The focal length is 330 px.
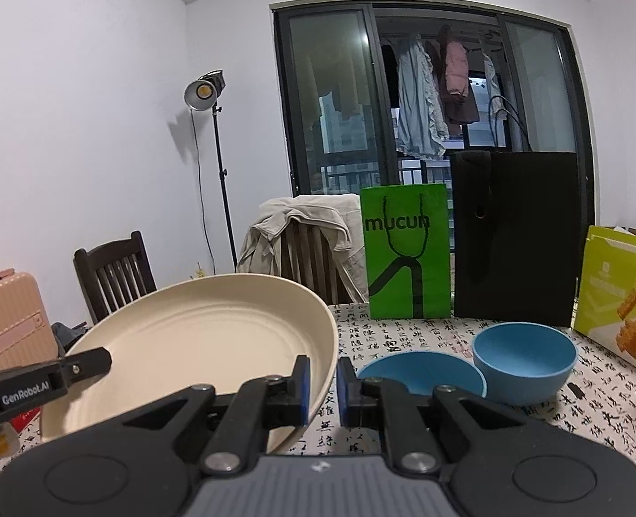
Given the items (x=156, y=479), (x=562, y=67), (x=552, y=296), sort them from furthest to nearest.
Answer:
(x=562, y=67)
(x=552, y=296)
(x=156, y=479)

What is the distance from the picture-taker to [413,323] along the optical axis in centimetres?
65.2

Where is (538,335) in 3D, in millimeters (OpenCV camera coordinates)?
(323, 107, 402)

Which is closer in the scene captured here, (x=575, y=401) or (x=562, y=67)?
(x=575, y=401)

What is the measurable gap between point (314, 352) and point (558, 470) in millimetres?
138

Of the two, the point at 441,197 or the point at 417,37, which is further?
the point at 417,37

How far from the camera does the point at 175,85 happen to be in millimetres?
1734

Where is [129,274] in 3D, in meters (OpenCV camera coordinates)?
(-0.760, 0.051, 1.197)

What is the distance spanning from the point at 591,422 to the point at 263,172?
1.973 m

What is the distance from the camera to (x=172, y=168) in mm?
1714

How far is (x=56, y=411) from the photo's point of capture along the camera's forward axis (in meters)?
0.144

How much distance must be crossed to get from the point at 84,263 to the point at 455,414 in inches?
46.32

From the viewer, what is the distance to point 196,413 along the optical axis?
0.233 ft

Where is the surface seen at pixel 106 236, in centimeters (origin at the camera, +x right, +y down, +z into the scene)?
(-81.6, -10.0, 110.7)

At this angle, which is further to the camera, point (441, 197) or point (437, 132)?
point (437, 132)

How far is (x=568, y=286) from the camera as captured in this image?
0.497 metres

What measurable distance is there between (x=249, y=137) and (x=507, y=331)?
186.2 cm

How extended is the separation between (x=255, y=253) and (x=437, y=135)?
1.900 meters

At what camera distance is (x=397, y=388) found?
8.8 centimetres

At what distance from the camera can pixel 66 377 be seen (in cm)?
14.4

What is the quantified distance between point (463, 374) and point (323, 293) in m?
1.110

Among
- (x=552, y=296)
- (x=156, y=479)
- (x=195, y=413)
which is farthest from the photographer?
(x=552, y=296)

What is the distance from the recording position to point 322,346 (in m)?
0.164
